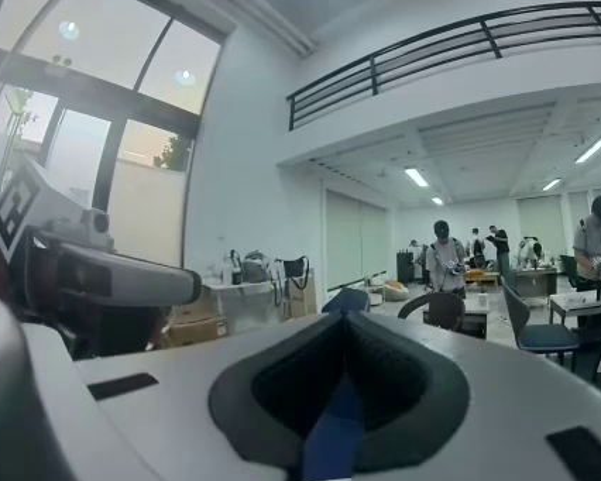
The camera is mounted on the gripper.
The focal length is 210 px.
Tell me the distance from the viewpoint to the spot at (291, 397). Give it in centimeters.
The depth is 7.9cm.
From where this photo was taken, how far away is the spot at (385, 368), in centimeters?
The camera is 7.9cm from the spot at (385, 368).
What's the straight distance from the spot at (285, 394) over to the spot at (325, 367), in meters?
About 0.026m.
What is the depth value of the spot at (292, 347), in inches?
Looks like 3.2in.
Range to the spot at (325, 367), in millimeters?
The spot at (325, 367) sits about 95mm away.
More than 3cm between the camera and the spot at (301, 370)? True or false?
True.
